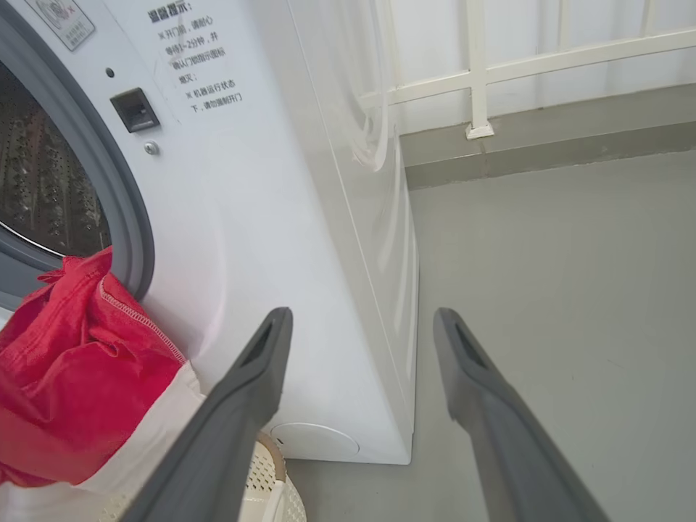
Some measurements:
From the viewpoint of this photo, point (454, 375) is 8.1 cm away.
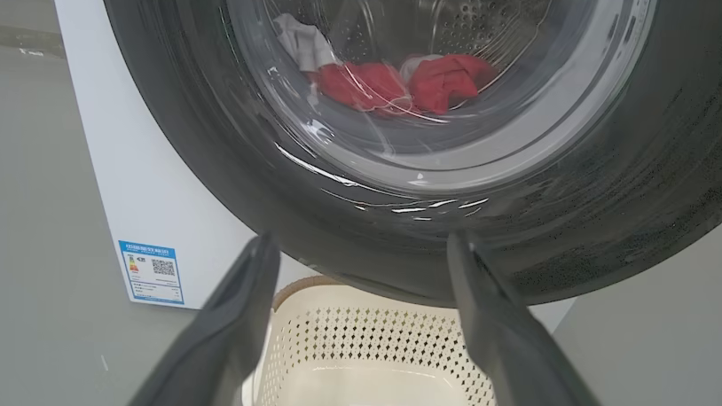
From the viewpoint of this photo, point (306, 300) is 52.2 cm away.
